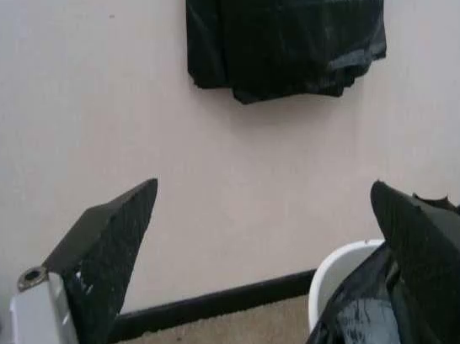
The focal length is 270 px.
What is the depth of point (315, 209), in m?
0.649
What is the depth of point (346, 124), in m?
0.600
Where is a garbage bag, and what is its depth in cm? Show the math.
Position in the image: (265, 42)
Endpoints: (187, 44), (386, 44)
Apparent size = 386 - 187 = 199 px
Real size ≈ 35.9 cm
Depth = focal length × real size / apparent size = 270 × 35.9 / 199 = 48.7 cm
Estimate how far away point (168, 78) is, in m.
0.470
